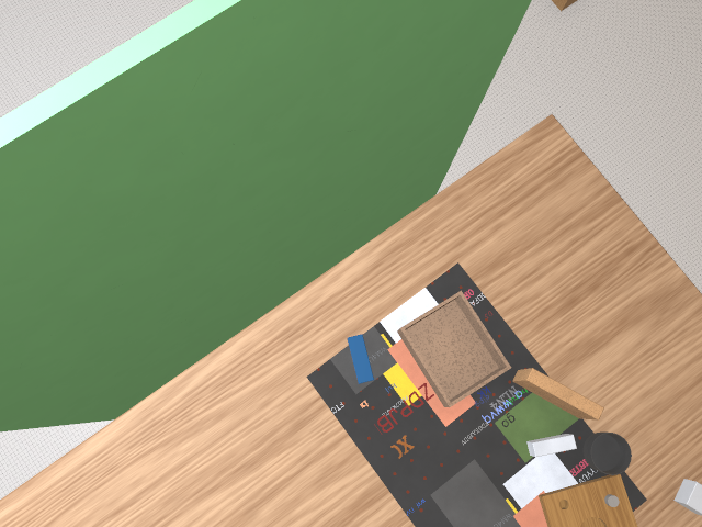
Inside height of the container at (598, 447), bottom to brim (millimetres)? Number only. 29
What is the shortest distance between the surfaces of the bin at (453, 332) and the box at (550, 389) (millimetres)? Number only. 20
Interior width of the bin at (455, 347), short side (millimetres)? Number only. 92
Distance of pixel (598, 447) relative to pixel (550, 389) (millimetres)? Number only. 136
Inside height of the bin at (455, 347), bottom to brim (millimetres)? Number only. 42
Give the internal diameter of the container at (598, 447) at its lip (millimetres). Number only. 54
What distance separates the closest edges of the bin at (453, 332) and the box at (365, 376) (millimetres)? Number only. 51
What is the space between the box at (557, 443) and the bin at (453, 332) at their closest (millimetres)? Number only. 100
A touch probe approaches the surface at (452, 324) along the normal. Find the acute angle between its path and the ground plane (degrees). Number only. 90
